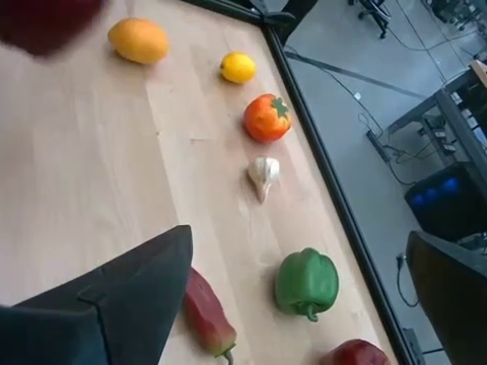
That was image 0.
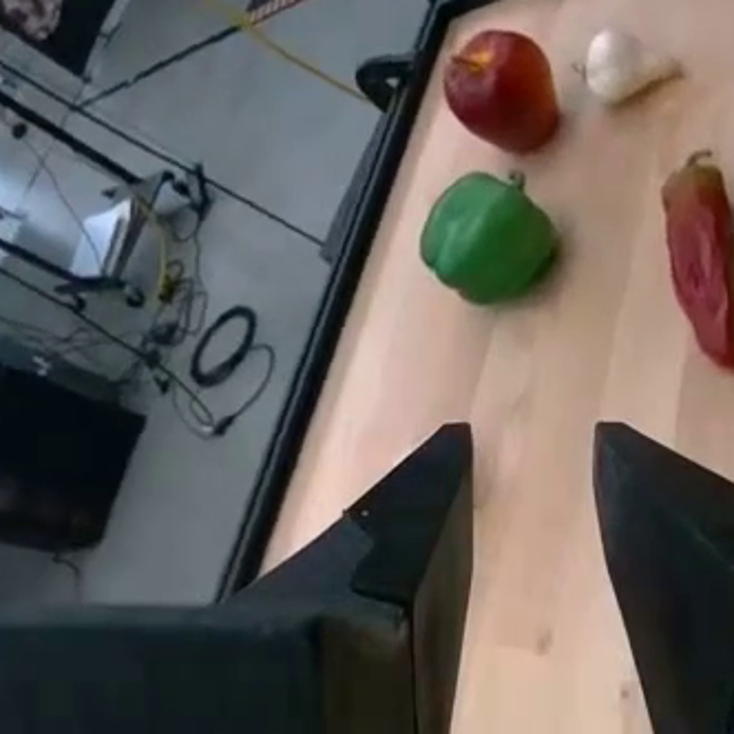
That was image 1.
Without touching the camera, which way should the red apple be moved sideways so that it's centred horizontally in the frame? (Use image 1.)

left

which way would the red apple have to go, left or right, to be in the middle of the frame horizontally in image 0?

right

